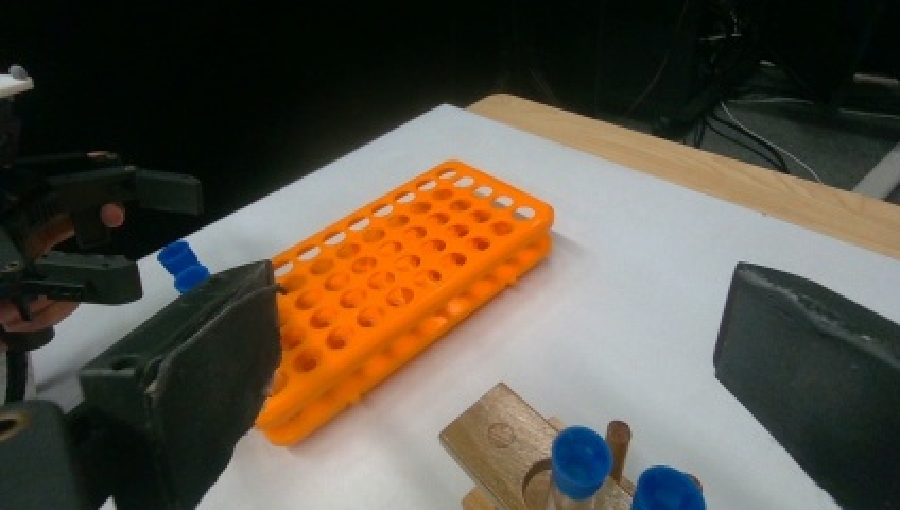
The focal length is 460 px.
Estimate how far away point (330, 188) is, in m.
0.501
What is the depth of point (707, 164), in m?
0.460
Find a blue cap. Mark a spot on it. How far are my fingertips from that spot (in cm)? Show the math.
Where the fingertips would meet: at (485, 281), depth ≈ 11.2 cm
Blue cap: at (580, 455), depth ≈ 12.8 cm
Forward = object depth - fingertip depth = 12.8 - 11.2 = 1.6 cm
Right of the fingertips ≈ 2.8 cm
Down from the fingertips ≈ 5.0 cm
Total distance = √(forward² + right² + down²) = √(1.6² + 2.8² + 5.0²) = 5.9 cm
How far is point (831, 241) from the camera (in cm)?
33.4
